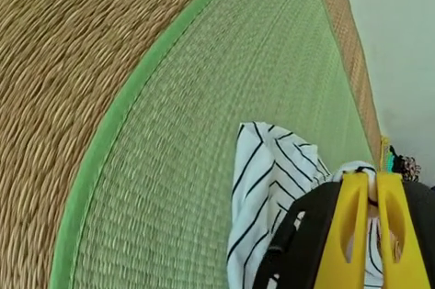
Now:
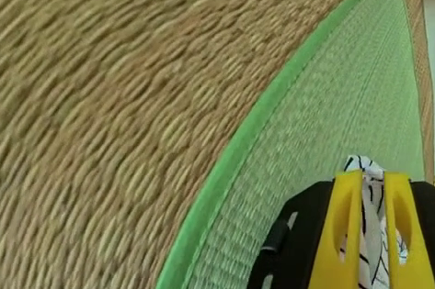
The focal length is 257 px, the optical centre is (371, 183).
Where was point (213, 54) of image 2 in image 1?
[87, 50]
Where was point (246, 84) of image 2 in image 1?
[117, 67]
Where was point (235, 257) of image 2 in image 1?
[122, 210]
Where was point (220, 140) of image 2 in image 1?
[98, 116]
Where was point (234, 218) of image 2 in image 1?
[117, 178]
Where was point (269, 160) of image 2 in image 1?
[144, 126]
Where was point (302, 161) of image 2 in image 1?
[183, 124]
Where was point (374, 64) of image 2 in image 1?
[269, 28]
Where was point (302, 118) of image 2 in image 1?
[178, 87]
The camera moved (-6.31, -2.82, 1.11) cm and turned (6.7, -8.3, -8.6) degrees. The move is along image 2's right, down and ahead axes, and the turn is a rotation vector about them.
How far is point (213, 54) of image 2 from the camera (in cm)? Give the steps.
In image 1: (87, 50)
Lens distortion: too large to triangulate
Depth ≈ 9.3 cm
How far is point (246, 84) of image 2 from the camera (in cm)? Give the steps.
In image 1: (117, 67)
Lens distortion: too large to triangulate
Depth ≈ 11.7 cm
